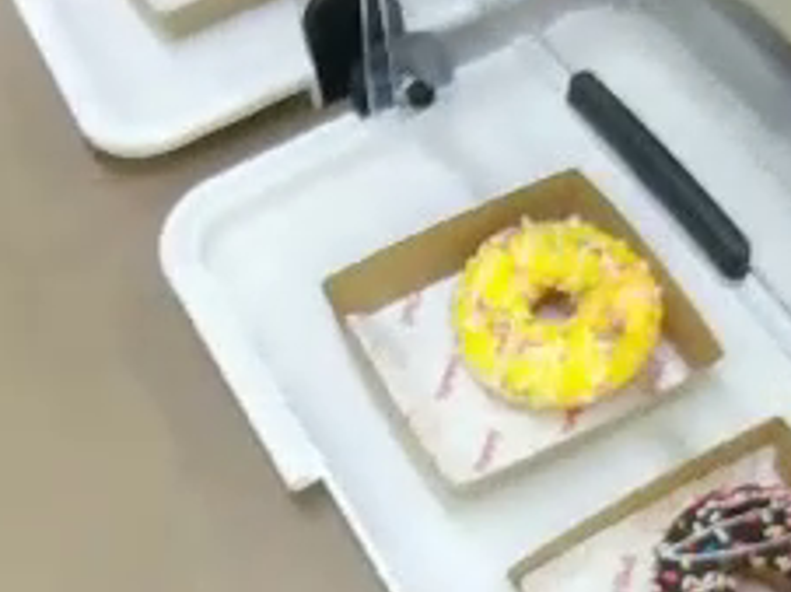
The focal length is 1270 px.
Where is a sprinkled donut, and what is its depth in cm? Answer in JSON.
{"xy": [789, 544], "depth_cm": 48.8}
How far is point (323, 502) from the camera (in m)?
0.572
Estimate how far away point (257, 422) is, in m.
0.564
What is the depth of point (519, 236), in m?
0.574
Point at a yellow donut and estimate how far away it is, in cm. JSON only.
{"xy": [554, 317], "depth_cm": 57.7}
